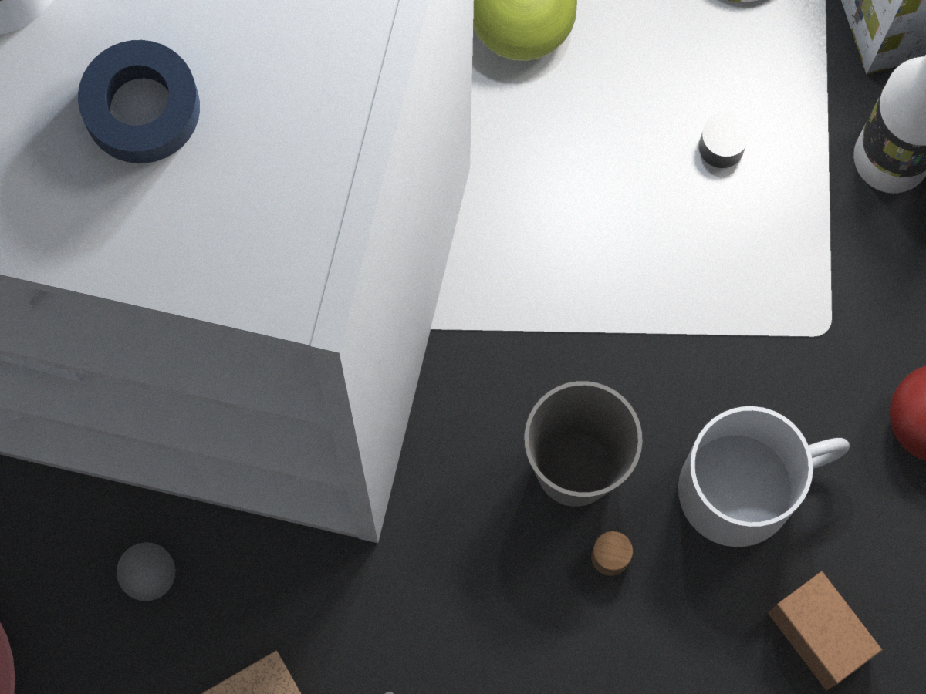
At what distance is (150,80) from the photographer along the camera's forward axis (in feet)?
3.905

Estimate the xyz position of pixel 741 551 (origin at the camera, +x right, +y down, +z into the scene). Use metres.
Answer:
(0.208, 0.153, 1.745)

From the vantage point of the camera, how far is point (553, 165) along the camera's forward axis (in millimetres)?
1815

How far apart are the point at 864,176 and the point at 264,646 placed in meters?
0.584

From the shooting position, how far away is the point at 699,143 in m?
1.813

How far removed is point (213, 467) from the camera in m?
1.742

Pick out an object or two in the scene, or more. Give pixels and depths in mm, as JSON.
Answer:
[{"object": "cup", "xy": [582, 442], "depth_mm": 1760}, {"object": "box", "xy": [824, 631], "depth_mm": 1678}]

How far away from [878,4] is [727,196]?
0.186 m

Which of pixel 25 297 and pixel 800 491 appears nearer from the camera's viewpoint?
pixel 25 297

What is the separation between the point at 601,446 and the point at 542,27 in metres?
0.321

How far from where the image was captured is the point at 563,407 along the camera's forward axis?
169.9cm

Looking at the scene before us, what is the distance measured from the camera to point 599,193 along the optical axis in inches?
71.24

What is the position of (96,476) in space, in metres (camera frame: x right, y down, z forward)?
(-0.276, 0.098, 1.757)

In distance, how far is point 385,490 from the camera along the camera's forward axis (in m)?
1.695

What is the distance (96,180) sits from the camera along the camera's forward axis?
1177 mm

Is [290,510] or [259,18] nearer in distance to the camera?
[259,18]

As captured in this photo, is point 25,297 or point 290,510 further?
point 290,510

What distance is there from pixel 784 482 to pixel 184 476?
0.449m
